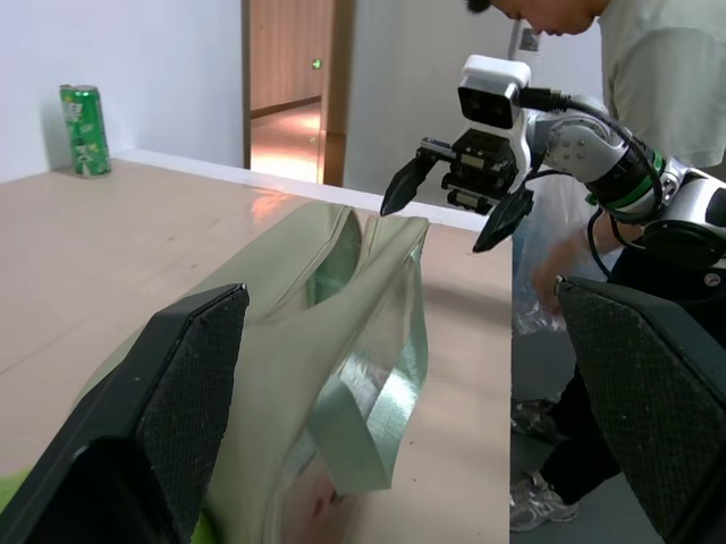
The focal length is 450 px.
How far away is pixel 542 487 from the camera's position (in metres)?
1.061

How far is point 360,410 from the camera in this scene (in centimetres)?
19.5

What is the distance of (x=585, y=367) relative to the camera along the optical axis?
9.0 cm

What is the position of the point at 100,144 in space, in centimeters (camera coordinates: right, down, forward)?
(-43.2, -21.0, 71.6)

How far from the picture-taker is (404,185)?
38.5cm

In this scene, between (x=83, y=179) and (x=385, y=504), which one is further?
(x=83, y=179)

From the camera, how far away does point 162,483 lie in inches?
2.43

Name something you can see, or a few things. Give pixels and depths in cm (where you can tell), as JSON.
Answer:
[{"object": "pouch", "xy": [330, 329]}, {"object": "person", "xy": [647, 68], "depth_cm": 58.6}]

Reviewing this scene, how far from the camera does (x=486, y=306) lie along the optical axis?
1.657 ft

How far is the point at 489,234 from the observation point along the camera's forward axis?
0.347 m

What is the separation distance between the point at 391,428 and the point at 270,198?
1.866 ft

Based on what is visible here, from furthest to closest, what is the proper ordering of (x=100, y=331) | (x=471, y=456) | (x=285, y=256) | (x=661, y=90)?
1. (x=661, y=90)
2. (x=100, y=331)
3. (x=471, y=456)
4. (x=285, y=256)

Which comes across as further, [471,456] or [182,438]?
[471,456]

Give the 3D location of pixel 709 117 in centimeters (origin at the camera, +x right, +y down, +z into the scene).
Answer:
(40.4, -18.5, 52.1)

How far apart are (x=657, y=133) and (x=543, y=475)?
866 mm

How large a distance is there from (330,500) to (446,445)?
0.097m

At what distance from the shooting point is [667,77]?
0.551 m

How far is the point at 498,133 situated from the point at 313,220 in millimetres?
177
